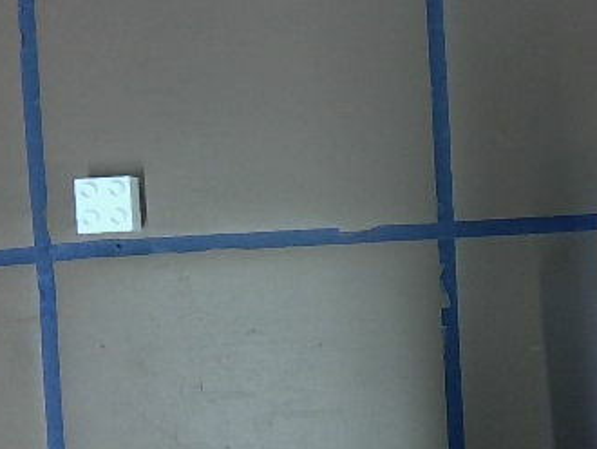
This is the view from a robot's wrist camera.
Operator: Give me the depth of the point at (210, 38). Roughly is fine. Use a full sentence.
Robot: As far as I can tell, the point at (210, 38) is 51 cm from the camera.
Operator: Camera-to-point at (462, 323) range? Roughly is fine. Use a full sentence.
Robot: From where the picture was taken, the point at (462, 323) is about 50 cm away.
Operator: What's the range from the camera to the point at (317, 393)? Roughly is fine. Use a full sentence.
Robot: Seen from the camera, the point at (317, 393) lies at a depth of 50 cm.
